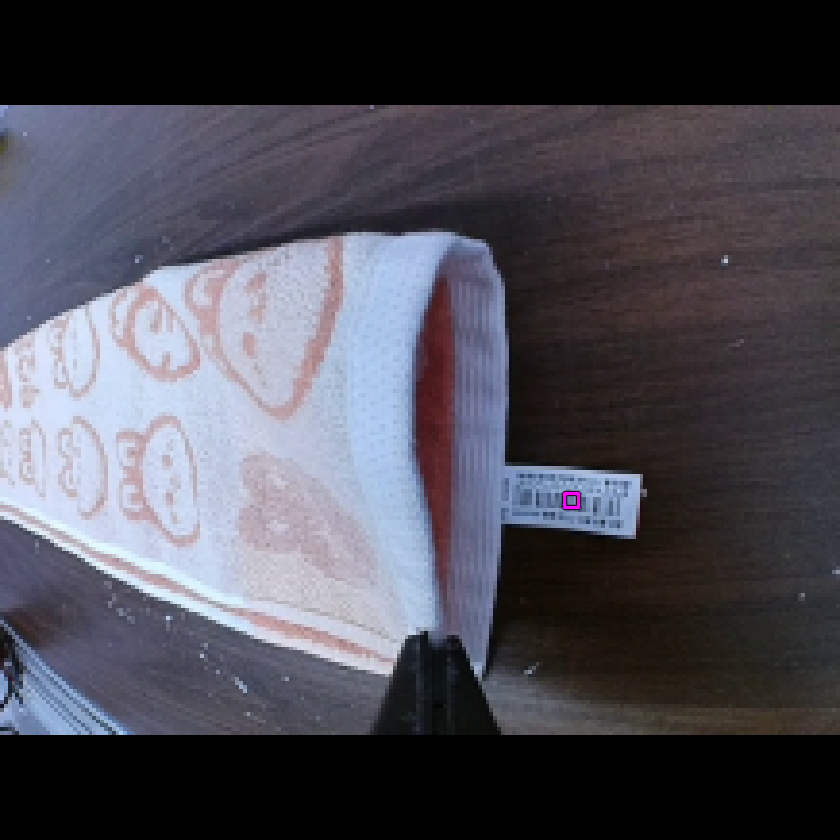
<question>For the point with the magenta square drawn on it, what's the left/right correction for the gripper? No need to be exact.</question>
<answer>right: 3 centimeters</answer>
